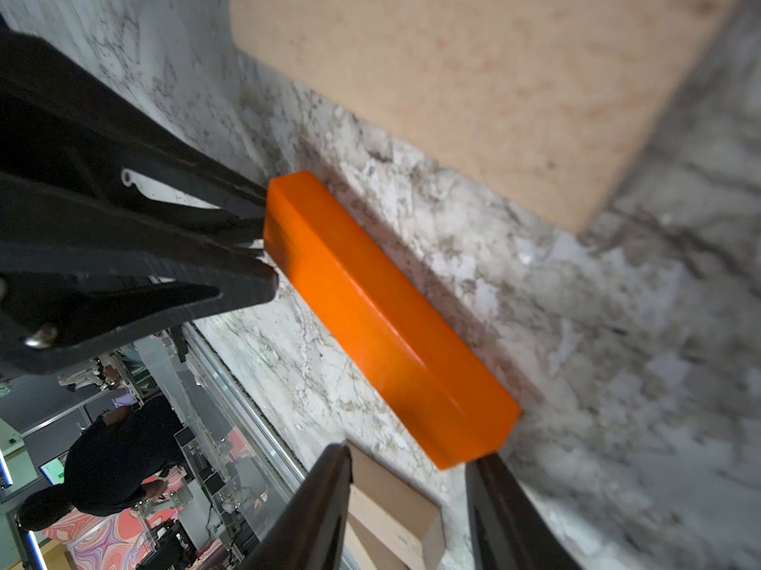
Q: With a tolerance of 3 centimetres, is the gripper pointed at the loose blocks near [395, 513]?
A: No
Q: Give me the depth of the loose blocks near [395, 513].
A: 13.0 centimetres
